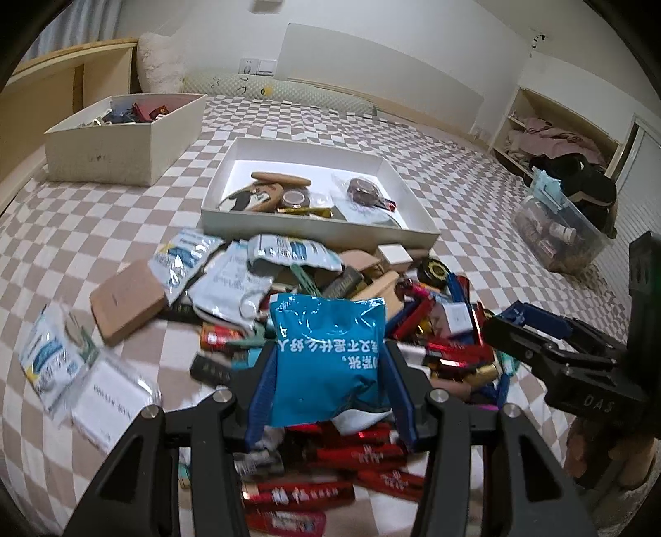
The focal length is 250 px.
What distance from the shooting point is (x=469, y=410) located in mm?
67

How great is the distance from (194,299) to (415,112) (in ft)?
4.70

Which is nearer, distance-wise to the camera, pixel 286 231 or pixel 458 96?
pixel 286 231

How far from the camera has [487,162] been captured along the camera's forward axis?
3.512 feet

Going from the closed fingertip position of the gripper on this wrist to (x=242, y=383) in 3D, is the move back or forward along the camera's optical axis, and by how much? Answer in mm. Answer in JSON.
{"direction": "back", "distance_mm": 47}

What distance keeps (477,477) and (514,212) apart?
88.0cm

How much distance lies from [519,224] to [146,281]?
87.5cm

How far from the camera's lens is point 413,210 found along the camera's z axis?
1.299 ft

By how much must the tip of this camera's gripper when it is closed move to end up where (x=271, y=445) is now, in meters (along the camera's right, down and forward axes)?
(-0.037, 0.072, 0.008)

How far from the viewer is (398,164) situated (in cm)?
62.0

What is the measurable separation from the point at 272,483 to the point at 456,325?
230 mm

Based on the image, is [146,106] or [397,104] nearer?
[146,106]

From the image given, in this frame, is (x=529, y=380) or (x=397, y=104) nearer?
(x=529, y=380)

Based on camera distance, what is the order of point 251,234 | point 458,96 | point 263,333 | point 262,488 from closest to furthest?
1. point 262,488
2. point 263,333
3. point 251,234
4. point 458,96

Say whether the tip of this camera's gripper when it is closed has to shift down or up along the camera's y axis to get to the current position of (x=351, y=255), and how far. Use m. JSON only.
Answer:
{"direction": "up", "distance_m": 0.065}

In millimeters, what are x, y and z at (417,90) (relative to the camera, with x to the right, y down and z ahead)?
(475, -1020, 992)

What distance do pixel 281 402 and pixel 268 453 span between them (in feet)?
0.23

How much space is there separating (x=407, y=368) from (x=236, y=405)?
2.57 inches

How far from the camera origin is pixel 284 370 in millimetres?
105

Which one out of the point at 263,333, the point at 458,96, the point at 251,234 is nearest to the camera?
the point at 263,333

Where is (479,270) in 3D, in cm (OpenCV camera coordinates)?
(25.9, -2.1, 38.0)

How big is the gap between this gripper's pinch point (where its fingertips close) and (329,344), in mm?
19

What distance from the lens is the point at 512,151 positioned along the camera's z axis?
113.2 cm

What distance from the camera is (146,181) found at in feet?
1.05

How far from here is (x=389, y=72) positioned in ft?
3.00

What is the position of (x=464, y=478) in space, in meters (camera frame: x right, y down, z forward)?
(0.033, 0.047, 0.041)

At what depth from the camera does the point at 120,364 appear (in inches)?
5.67
